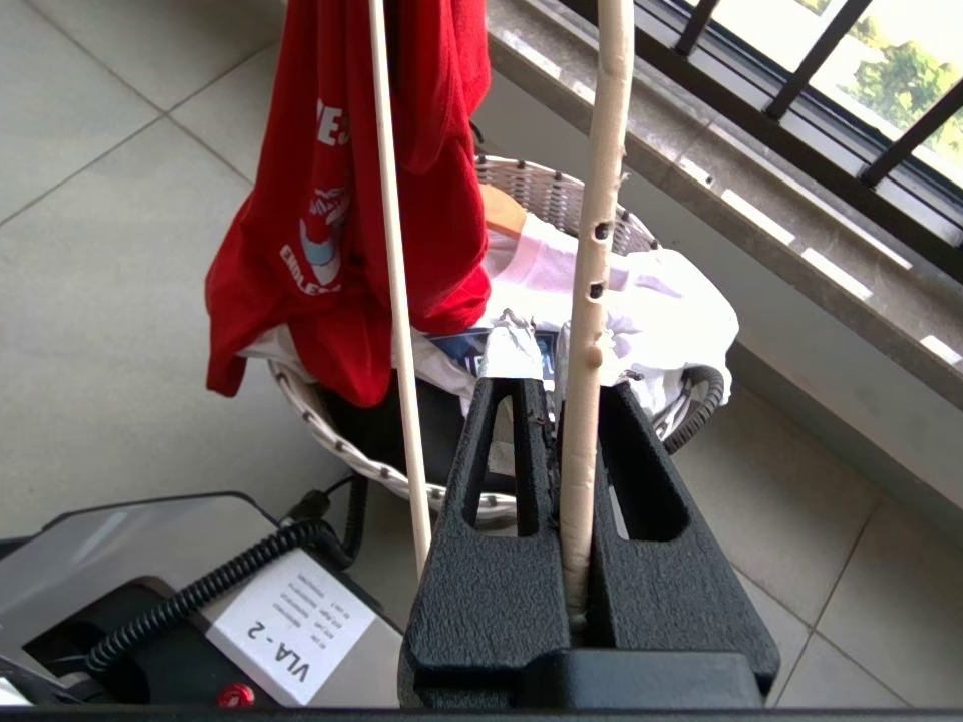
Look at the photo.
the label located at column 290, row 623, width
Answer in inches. 4.0 inches
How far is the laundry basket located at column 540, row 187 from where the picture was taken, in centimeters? 66.1 centimeters
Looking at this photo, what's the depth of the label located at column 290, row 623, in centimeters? 53.8 centimeters
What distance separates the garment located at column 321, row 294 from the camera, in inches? 19.9 inches
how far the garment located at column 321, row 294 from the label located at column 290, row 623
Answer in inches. 10.8 inches
